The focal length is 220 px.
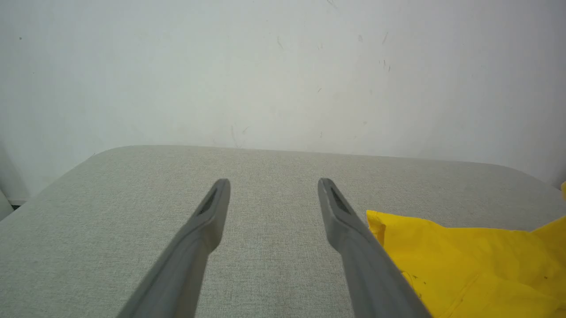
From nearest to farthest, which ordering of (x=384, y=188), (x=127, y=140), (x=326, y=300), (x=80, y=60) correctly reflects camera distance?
(x=326, y=300), (x=384, y=188), (x=80, y=60), (x=127, y=140)

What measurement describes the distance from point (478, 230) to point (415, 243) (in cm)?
10.0

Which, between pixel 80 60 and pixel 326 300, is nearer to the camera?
pixel 326 300

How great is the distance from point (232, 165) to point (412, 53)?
54.6cm

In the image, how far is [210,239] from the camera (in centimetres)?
7.7

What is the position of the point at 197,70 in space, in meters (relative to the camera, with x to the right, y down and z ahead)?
(-0.215, -0.212, 0.562)

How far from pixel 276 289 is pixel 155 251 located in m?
0.14

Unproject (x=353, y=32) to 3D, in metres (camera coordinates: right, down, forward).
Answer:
(0.180, -0.302, 0.538)

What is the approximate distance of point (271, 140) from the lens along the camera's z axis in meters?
0.66

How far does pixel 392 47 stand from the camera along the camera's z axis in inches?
21.98

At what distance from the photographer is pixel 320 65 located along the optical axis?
570mm

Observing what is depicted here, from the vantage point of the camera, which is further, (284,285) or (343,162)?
(343,162)

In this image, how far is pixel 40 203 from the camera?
1.011 feet

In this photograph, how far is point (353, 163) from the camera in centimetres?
43.4

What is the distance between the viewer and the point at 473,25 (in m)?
0.54

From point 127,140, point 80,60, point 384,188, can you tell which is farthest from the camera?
point 127,140

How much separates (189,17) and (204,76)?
0.14 metres

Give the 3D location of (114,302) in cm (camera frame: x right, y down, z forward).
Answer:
(-15.0, 13.5, 18.9)

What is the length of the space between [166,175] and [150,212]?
3.88 inches

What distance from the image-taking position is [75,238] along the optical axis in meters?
0.25

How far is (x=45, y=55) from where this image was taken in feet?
1.71

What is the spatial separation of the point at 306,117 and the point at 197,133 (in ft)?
1.04

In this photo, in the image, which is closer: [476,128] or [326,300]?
[326,300]
